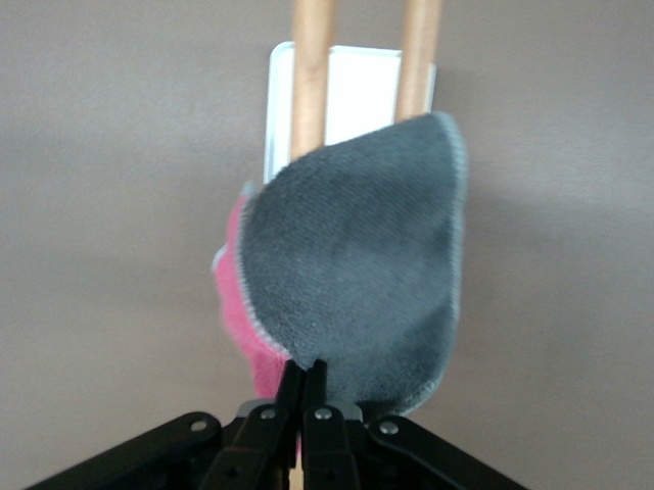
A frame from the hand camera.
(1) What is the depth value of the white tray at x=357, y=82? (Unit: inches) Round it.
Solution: 10 in.
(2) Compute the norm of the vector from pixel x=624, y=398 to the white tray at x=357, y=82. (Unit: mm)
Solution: 322 mm.
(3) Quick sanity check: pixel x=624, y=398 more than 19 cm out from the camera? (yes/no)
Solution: Yes.
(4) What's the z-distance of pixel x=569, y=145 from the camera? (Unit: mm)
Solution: 276 mm.
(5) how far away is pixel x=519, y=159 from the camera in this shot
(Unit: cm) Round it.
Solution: 28 cm.
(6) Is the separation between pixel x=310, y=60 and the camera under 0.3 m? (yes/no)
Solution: Yes.
